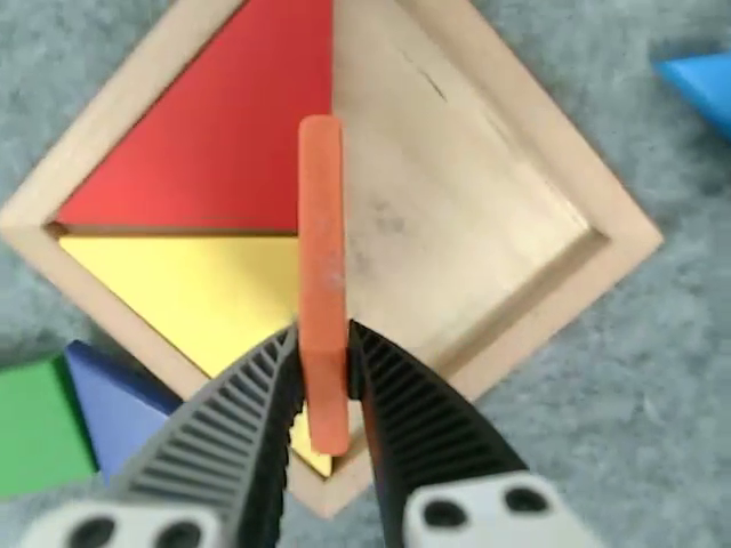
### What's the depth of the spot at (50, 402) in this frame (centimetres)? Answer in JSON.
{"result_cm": 13.9}

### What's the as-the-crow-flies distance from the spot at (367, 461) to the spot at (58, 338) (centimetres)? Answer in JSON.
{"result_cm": 9.4}

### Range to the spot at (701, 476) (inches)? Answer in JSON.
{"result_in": 6.2}

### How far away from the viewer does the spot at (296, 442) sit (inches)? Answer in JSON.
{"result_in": 5.7}

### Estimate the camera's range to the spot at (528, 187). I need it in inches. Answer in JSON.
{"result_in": 5.3}

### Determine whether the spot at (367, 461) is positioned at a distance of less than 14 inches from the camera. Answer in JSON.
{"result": true}

